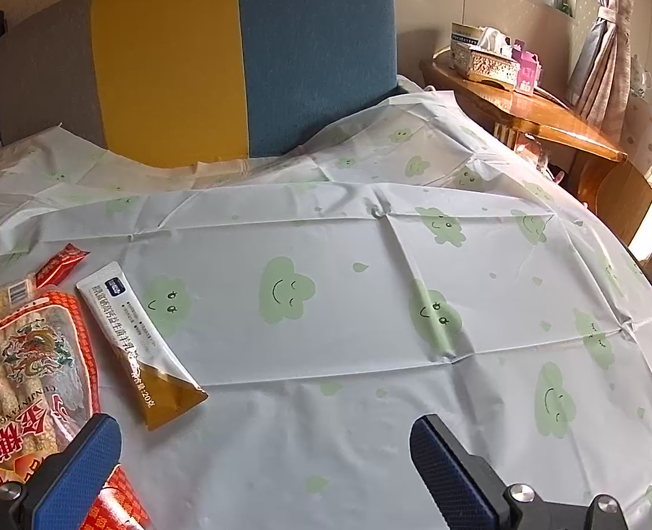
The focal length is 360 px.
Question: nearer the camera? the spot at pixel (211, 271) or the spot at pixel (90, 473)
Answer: the spot at pixel (90, 473)

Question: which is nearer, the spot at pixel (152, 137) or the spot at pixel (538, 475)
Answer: the spot at pixel (538, 475)

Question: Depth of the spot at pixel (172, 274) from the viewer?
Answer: 28.5 cm

